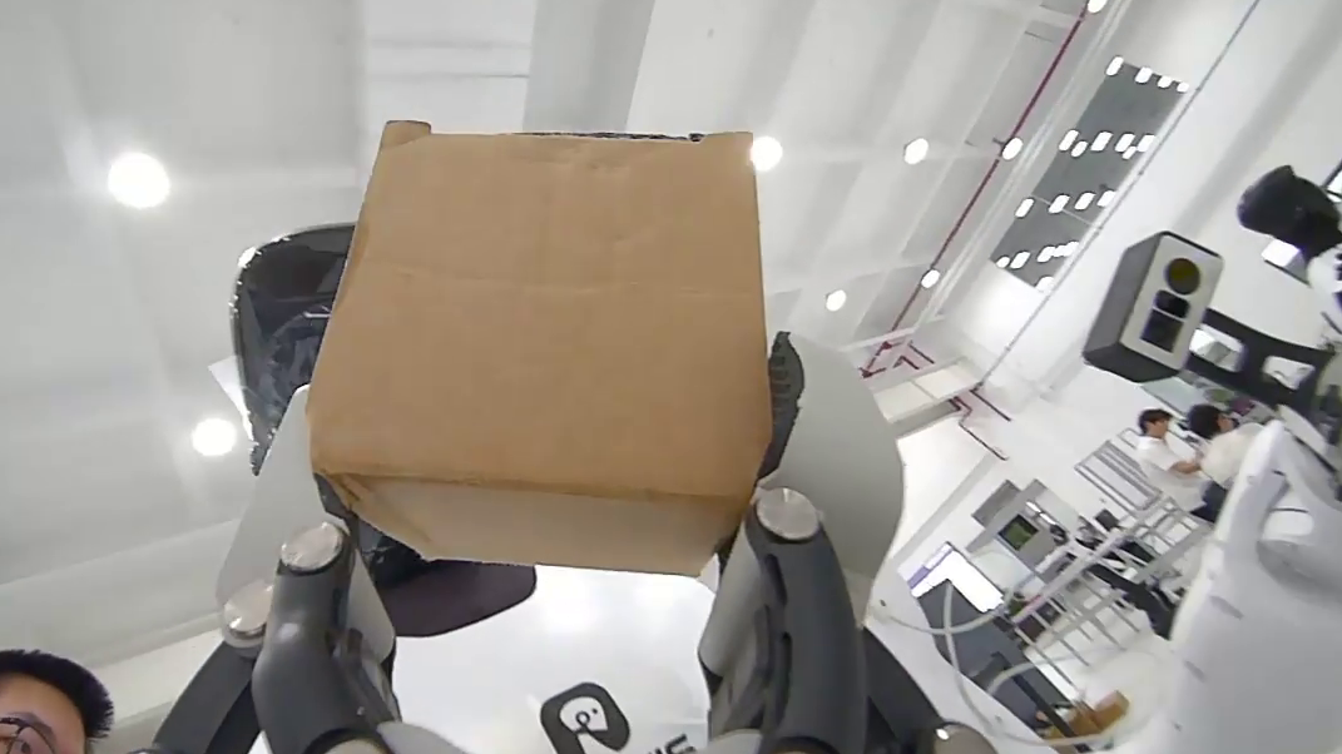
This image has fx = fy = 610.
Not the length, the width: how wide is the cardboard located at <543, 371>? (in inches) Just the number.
3

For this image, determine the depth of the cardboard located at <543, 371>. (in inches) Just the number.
4

